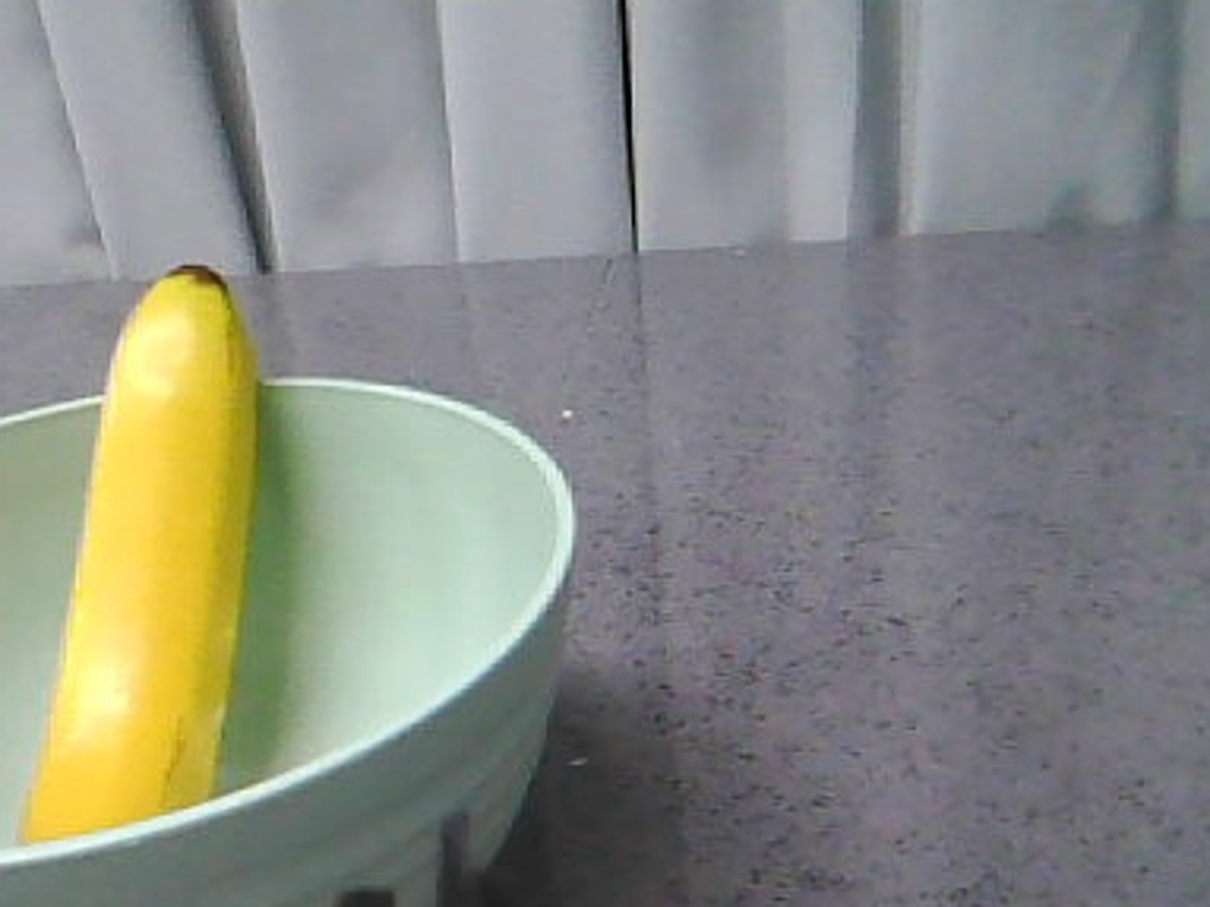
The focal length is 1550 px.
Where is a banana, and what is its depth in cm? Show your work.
Pixel: (153, 605)
Edges: (79, 547), (240, 577)
Apparent span = sqrt((240 - 79)^2 + (577 - 547)^2) = 164 px
Actual span ≈ 3.8 cm
Depth = focal length * actual span / apparent span = 1550 * 3.8 / 164 = 35.9 cm
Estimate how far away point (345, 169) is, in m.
0.794
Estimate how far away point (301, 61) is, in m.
0.767
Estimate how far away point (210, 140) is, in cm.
79.3
